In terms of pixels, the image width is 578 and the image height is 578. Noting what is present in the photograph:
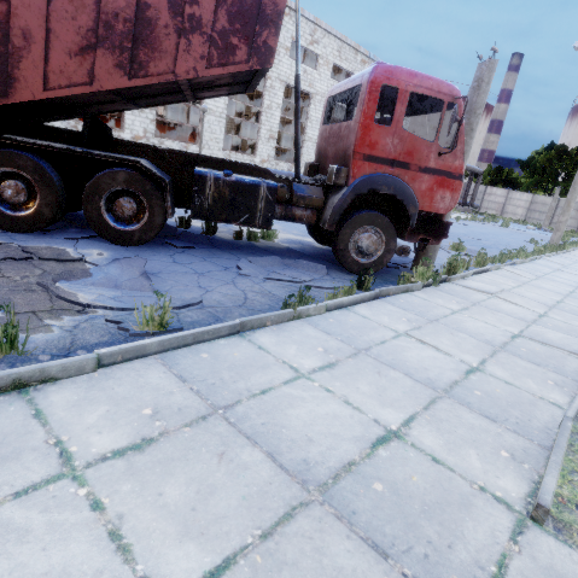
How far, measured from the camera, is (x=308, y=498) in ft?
7.69

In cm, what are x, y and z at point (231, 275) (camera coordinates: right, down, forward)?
(-92, -21, 632)

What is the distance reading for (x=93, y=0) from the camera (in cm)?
542

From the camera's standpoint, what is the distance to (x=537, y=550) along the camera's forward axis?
222cm

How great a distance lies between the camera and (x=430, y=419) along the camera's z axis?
11.0 ft

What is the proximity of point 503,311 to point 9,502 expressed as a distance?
24.5 ft

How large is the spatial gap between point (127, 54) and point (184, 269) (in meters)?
3.14

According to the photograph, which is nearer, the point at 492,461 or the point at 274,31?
the point at 492,461

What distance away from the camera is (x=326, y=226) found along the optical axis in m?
7.11

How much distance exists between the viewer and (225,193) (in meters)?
6.47

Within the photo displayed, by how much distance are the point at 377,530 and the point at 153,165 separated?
6.45 m

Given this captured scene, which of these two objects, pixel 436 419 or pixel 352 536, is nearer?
pixel 352 536

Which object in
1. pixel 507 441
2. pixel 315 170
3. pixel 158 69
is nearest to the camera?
pixel 507 441

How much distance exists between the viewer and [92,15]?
17.9 feet

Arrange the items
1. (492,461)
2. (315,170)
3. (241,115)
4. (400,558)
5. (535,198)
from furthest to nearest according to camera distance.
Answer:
(535,198) > (241,115) > (315,170) > (492,461) > (400,558)

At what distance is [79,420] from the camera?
2694 millimetres

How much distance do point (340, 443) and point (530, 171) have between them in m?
55.4

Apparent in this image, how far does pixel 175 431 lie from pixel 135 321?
175cm

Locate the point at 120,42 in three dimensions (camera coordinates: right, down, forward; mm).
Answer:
(-2354, -3458, 5598)

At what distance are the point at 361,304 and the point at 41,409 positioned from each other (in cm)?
440

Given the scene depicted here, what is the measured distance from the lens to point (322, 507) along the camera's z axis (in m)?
2.30

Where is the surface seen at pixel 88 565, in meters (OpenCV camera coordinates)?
(-0.91, 1.27, 1.82)

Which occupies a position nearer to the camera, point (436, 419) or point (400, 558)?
point (400, 558)
